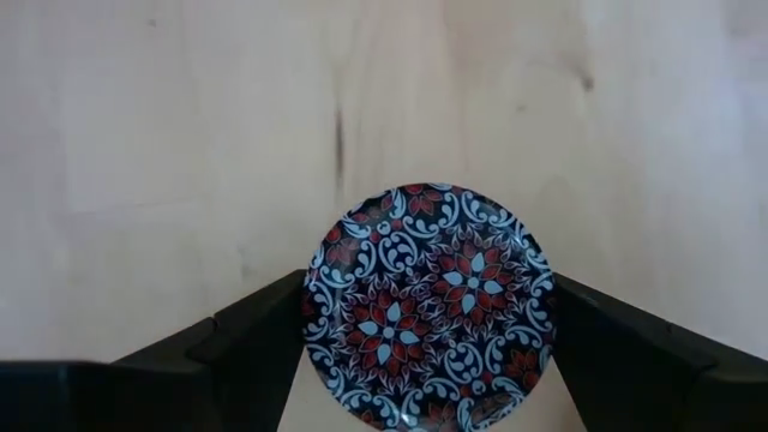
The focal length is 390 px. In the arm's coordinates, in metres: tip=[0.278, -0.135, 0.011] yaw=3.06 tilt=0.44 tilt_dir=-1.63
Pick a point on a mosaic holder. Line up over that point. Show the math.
Mosaic holder: pixel (429, 305)
Spot straight below the gripper: (423, 288)
Gap right in the picture ≈ 0.000 m
Gap up in the picture ≈ -0.002 m
Picture right, in the arm's axes = (cos(yaw), sin(yaw)) = (cos(3.06), sin(3.06)) = (-0.997, 0.082)
Picture up, in the arm's axes = (-sin(yaw), cos(yaw)) = (-0.082, -0.997)
Move = gap right · picture right + gap up · picture up = 0.000 · (-0.997, 0.082) + (-0.002) · (-0.082, -0.997) = (0.000, 0.002) m
New position = tip + move = (0.278, -0.135) + (0.000, 0.002) = (0.278, -0.133) m
Distance to move = √(0.000² + 0.002²) = 0.002 m
Lined up before moving (within 0.02 m)? 0.002 < 0.02, so yes
